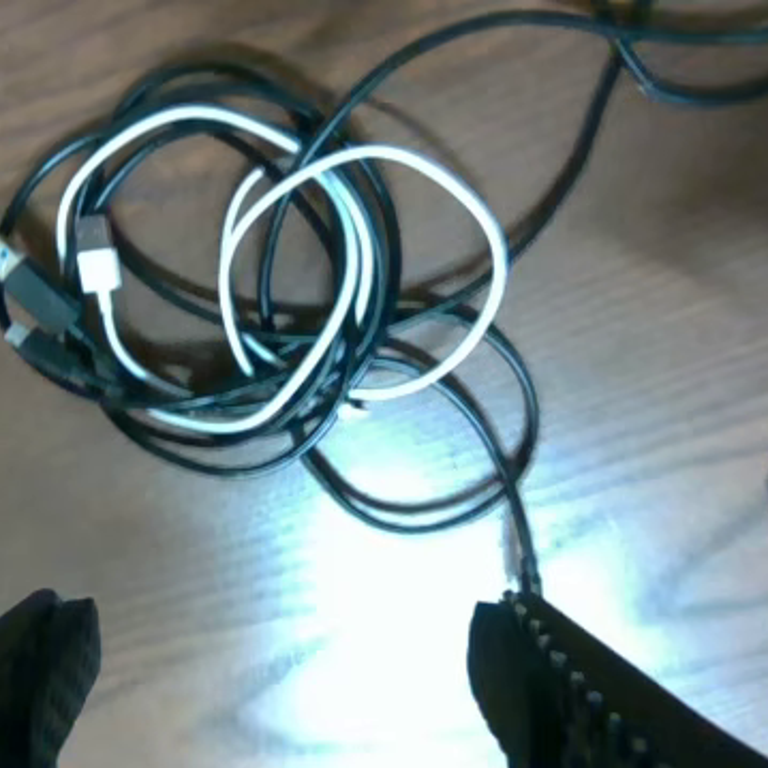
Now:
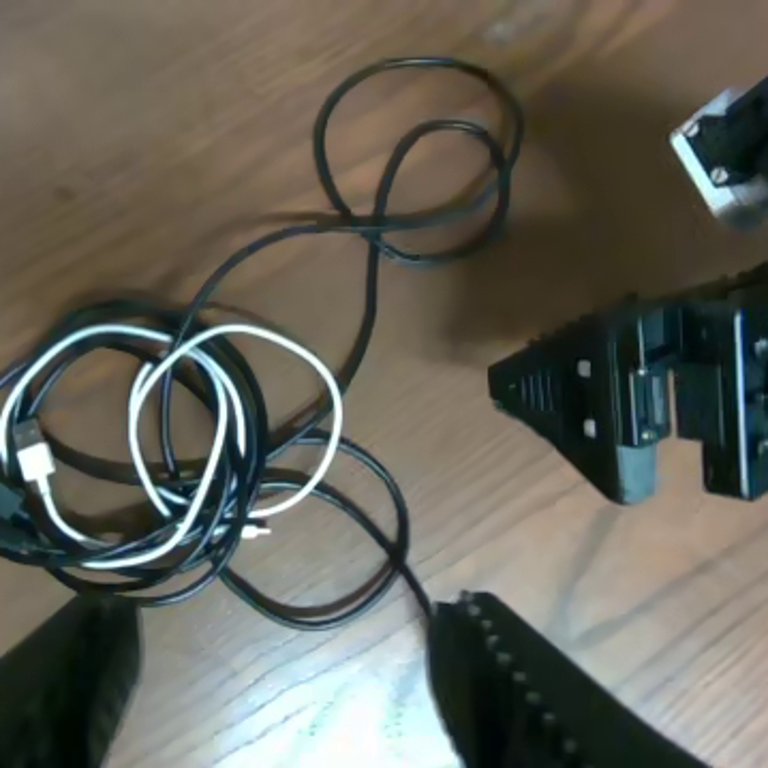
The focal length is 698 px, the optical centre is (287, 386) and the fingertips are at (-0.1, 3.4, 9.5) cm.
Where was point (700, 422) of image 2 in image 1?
out of view
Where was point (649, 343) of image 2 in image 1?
out of view
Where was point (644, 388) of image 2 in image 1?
out of view
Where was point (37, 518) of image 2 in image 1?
[94, 342]
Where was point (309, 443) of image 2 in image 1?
[446, 321]
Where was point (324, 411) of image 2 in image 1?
[478, 283]
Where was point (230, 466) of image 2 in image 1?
[341, 335]
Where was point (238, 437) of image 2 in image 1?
[359, 303]
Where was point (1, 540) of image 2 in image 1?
[49, 361]
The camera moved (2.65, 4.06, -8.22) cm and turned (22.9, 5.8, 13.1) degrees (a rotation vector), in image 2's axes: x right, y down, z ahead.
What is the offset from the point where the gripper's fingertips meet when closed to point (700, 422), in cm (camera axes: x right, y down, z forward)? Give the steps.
Same point in image 1: out of view, so can't triangulate
Depth by eye ≈ 21.6 cm
Right of the camera = (x - centre x) · depth / focal length = (700 - 287) · 21.6 / 698 = 12.8 cm
Down from the camera = (y - centre y) · depth / focal length = (422 - 386) · 21.6 / 698 = 1.1 cm
From the fingertips = (right, down, depth) - fingertips = (12.8, 1.1, 21.6) - (-0.1, 3.4, 9.5) = (12.9, -2.3, 12.1) cm
Between the fingers? no
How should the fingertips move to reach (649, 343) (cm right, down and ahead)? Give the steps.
Same point in image 1: out of view, so can't triangulate
Depth by eye ≈ 21.7 cm
Right of the camera ≈ 11.4 cm
Down from the camera ≈ -1.3 cm
From the fingertips = (right, down, depth) - fingertips = (11.4, -1.3, 21.7) - (-0.1, 3.4, 9.5) = (11.5, -4.7, 12.2) cm
Between the fingers? no
